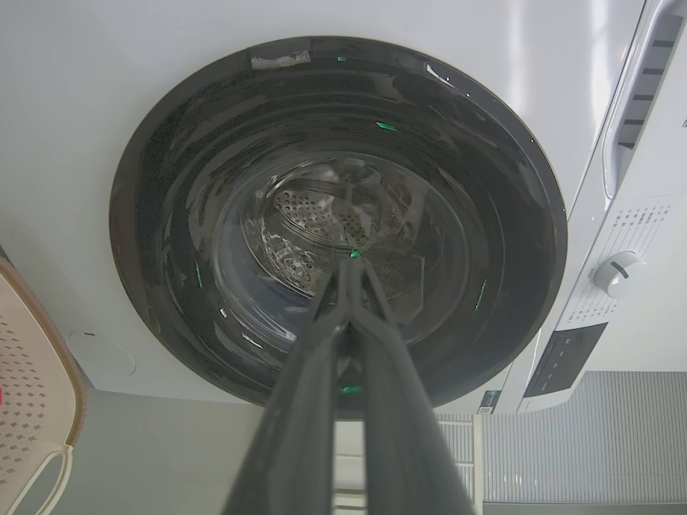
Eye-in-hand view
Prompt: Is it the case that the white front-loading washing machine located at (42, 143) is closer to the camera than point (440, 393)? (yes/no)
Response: Yes.

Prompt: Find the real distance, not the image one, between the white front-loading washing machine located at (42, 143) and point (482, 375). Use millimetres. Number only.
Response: 586

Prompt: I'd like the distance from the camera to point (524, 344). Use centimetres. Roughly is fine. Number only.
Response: 43

